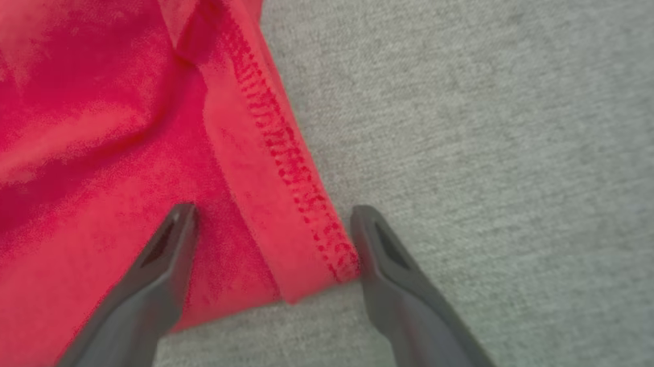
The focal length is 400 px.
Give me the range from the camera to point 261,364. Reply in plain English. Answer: Point 261,364 sits 0.093 meters from the camera.
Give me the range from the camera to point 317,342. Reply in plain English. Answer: Point 317,342 sits 0.094 meters from the camera.
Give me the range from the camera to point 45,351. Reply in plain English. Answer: Point 45,351 sits 0.093 meters from the camera.
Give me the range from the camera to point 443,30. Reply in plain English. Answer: Point 443,30 sits 0.123 meters from the camera.
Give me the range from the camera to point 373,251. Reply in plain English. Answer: Point 373,251 sits 0.088 meters from the camera.
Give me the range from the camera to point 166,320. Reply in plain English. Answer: Point 166,320 sits 0.078 meters from the camera.
